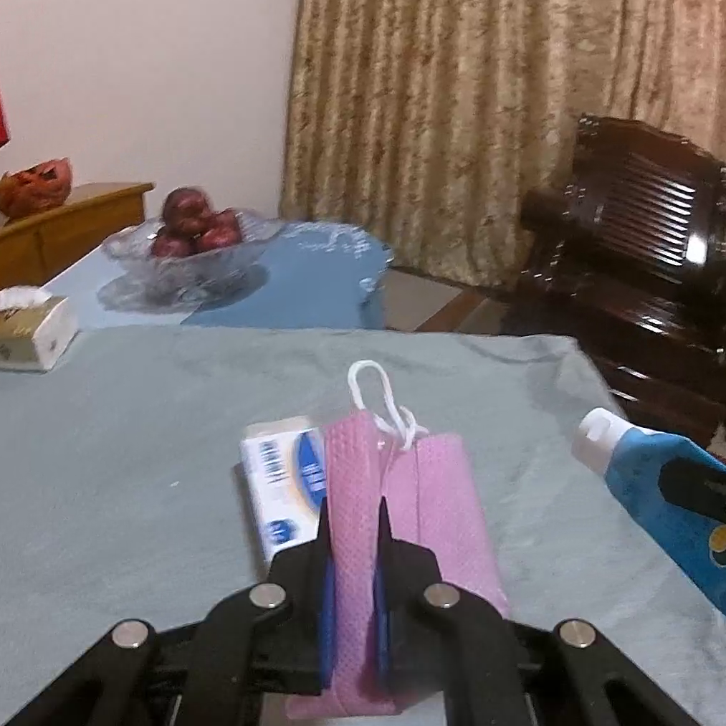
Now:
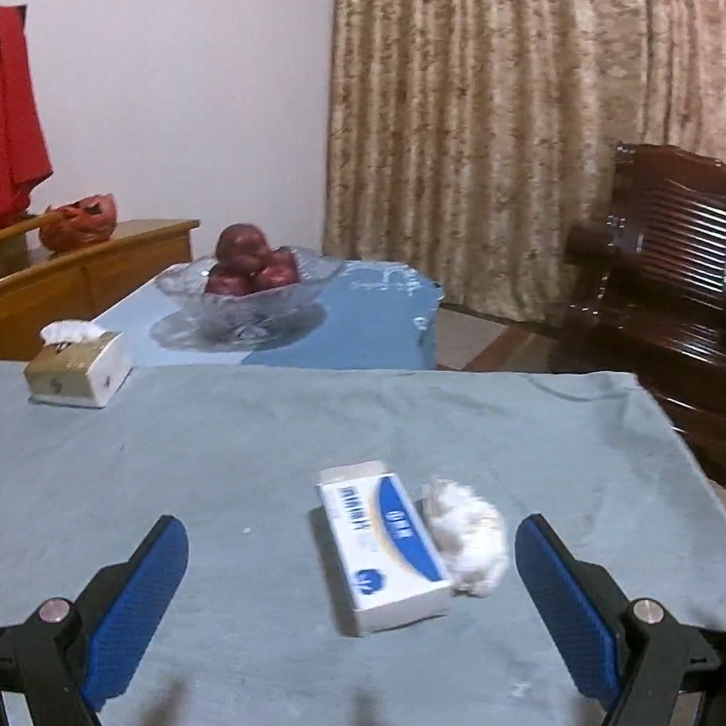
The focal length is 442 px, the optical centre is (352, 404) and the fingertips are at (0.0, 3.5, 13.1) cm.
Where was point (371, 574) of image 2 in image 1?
[284, 525]
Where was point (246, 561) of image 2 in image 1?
[176, 513]
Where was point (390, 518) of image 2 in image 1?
[306, 472]
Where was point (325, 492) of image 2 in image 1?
[246, 447]
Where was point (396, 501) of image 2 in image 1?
[313, 455]
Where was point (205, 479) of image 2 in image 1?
[141, 436]
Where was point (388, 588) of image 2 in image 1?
[298, 537]
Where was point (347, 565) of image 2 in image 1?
[261, 516]
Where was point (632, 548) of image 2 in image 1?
[557, 509]
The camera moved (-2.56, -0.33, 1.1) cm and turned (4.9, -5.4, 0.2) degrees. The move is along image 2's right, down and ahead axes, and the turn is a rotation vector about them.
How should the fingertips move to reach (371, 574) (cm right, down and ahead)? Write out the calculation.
In image 1: (284, 525)
Lens distortion: small
Corrected for the turn = (284, 525) rotated by (-4.9, 5.4, -0.2) degrees = (325, 565)
Shift in x = 325 − 371 = -46 px
Pixels from centre = 325 − 352 = -27 px
Depth = (focal length × move right − pixels from centre × move ahead) / shift = (442 × (-2.56) − (-27) × 1.1) / (-46) = (-1131.52 − (-29.7)) / (-46) = -1101.82 / (-46) = 24.0 cm
Right of the camera ≈ 1.1 cm
Down from the camera ≈ 9.7 cm
From the fingertips = (right, down, depth) − fingertips = (1.1, 9.7, 24.0) − (0.0, 3.5, 13.1) = (1.1, 6.2, 10.9) cm
Would closing now pinch that exact spot? no
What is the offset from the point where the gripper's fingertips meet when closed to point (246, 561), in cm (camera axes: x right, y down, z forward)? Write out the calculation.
In image 1: (176, 513)
Lens distortion: too large to triangulate
Depth by eye ≈ 27.6 cm
Right of the camera ≈ -7.0 cm
Down from the camera ≈ 10.5 cm
From the fingertips = (right, down, depth) − fingertips = (-7.0, 10.5, 27.6) − (0.0, 3.5, 13.1) = (-7.0, 7.0, 14.5) cm
Would closing now pinch that exact spot? no
